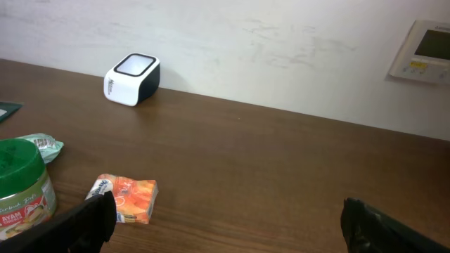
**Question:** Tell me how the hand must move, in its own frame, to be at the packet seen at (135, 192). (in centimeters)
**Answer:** 10.7 centimeters left / 11.8 centimeters down / 14.4 centimeters forward

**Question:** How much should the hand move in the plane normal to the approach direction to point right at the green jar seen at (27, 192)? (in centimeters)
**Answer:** 18.7 centimeters left / 7.6 centimeters down

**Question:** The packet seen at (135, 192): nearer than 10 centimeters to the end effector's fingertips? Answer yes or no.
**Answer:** No

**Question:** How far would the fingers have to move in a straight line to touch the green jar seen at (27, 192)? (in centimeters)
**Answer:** 22.3 centimeters

